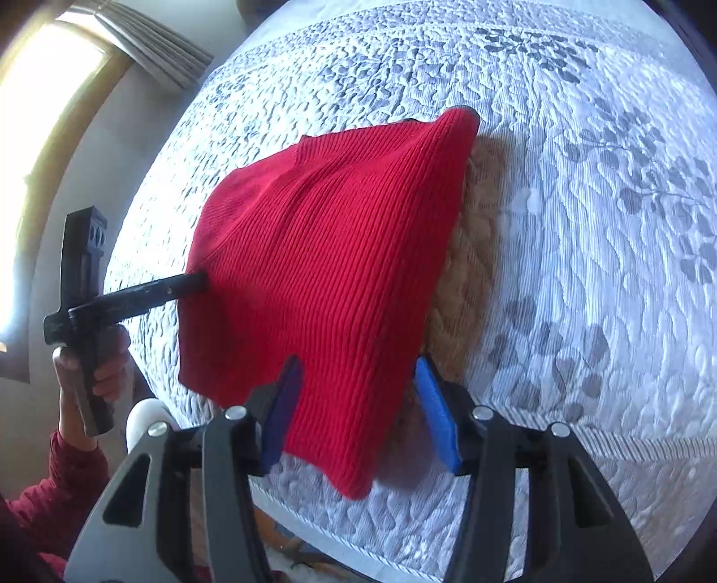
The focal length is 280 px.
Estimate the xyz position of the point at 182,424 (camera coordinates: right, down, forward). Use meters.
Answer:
(-0.246, 0.180, 0.292)

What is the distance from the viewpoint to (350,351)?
0.476ft

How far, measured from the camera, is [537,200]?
16.9 cm

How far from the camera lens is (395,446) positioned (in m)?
0.168

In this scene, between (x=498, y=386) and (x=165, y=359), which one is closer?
(x=498, y=386)

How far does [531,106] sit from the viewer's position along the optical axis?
18.6 centimetres

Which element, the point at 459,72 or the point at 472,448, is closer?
the point at 472,448

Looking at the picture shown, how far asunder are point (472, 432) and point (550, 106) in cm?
29.7

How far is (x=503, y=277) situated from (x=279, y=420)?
0.523 ft

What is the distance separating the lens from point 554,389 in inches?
5.19

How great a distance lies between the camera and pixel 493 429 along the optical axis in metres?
0.067

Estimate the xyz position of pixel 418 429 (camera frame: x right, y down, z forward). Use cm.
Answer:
(3.9, 9.0, 16.4)

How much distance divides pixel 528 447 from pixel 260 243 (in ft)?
0.698

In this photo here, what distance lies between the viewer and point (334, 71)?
0.313 meters

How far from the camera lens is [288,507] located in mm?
194

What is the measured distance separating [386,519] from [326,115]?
0.414 m

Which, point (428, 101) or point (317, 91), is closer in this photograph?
point (428, 101)

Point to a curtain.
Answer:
(153, 41)
